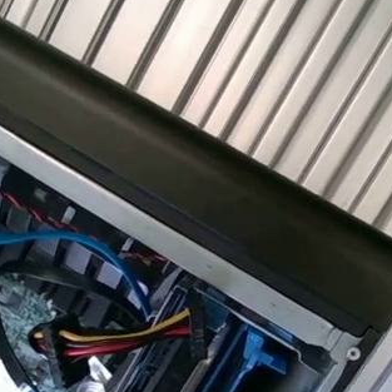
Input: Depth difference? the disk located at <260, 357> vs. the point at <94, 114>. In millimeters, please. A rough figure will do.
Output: Close to 34 millimetres.
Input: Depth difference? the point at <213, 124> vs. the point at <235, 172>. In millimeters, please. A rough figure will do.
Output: Close to 171 millimetres.
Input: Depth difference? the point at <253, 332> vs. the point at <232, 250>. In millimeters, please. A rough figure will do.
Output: Close to 30 millimetres.
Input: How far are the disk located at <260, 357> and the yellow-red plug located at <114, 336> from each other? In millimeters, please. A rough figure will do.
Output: About 87 millimetres.
